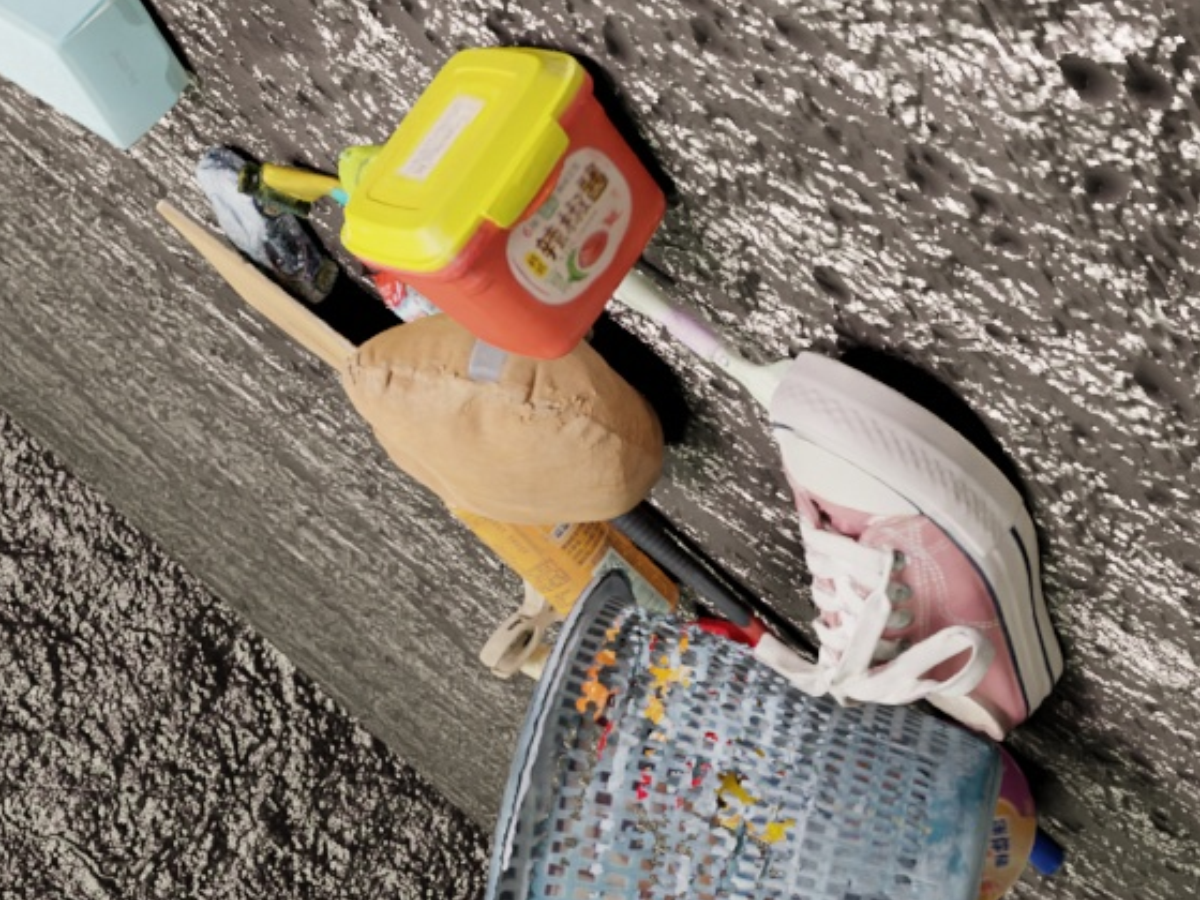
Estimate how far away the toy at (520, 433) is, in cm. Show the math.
Endpoints: (344, 393), (664, 456)
Physical size ≈ 15.2 cm
Size in the image = √((664 − 344)² + (456 − 393)²) = 326 px
Focal length ≈ 1970 px
Distance = focal length × physical size ÷ size in the image = 1970 × 15.2 ÷ 326 = 91.9 cm
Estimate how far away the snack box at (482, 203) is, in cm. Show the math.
Endpoints: (338, 160), (590, 327)
Physical size ≈ 10.6 cm
Size in the image = √((590 − 338)² + (327 − 160)²) = 302 px
Distance = focal length × physical size ÷ size in the image = 1970 × 10.6 ÷ 302 = 69.1 cm
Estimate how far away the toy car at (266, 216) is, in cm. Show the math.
Endpoints: (203, 152), (327, 297)
Physical size ≈ 10.0 cm
Size in the image = √((327 − 203)² + (297 − 152)²) = 191 px
Distance = focal length × physical size ÷ size in the image = 1970 × 10.0 ÷ 191 = 103.1 cm
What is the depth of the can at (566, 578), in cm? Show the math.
Endpoints: (454, 511), (677, 601)
Physical size ≈ 13.6 cm
Size in the image = √((677 − 454)² + (601 − 511)²) = 240 px
Distance = focal length × physical size ÷ size in the image = 1970 × 13.6 ÷ 240 = 111.6 cm
